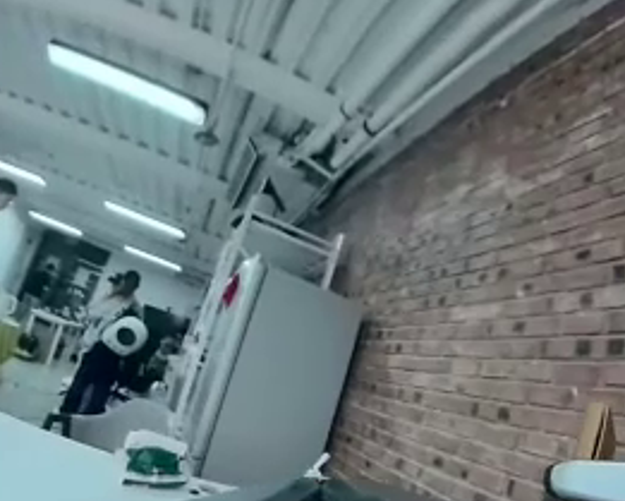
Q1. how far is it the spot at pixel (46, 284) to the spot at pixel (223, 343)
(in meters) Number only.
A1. 4.61

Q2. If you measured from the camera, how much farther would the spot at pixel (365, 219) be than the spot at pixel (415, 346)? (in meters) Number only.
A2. 1.00

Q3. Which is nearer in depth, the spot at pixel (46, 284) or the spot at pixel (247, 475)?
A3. spot at pixel (247, 475)

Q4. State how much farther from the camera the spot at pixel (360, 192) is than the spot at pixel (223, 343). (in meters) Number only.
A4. 1.16

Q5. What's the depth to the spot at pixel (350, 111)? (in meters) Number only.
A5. 2.02

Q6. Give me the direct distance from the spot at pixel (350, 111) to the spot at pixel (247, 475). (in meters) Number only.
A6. 1.92

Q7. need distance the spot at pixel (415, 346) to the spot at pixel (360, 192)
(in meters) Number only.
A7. 1.51

